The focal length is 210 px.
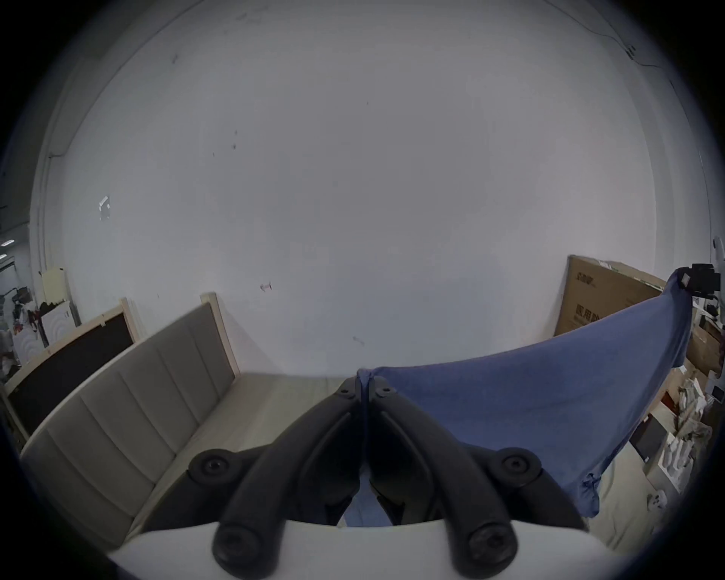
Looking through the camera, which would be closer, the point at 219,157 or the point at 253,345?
the point at 219,157

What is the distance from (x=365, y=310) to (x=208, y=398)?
70.1 cm

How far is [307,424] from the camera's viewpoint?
66 millimetres

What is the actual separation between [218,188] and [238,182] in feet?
0.321

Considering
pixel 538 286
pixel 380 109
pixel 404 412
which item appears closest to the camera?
pixel 404 412

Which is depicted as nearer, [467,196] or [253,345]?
[467,196]

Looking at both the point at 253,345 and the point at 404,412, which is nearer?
the point at 404,412

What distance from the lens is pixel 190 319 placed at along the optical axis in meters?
0.603

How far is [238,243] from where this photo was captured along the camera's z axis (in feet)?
2.291

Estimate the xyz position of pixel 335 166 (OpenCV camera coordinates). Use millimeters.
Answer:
(-87, -396, 605)

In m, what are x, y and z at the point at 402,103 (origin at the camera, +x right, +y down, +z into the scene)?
(0.129, -0.614, 0.520)

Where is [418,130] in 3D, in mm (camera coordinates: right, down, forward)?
(177, -514, 550)

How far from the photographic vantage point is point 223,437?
1.633 ft

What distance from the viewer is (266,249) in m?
0.701

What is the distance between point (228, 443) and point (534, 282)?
1241 mm

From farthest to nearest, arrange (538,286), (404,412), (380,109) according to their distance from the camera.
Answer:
(538,286) → (380,109) → (404,412)

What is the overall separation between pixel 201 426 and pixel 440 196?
113.9cm

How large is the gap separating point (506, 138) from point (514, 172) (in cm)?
13.3

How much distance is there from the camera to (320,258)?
2.306ft

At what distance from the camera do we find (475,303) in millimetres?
719

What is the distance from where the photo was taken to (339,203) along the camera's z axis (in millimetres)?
643

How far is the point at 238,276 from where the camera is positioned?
0.738 metres

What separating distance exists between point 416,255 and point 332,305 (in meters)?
0.337
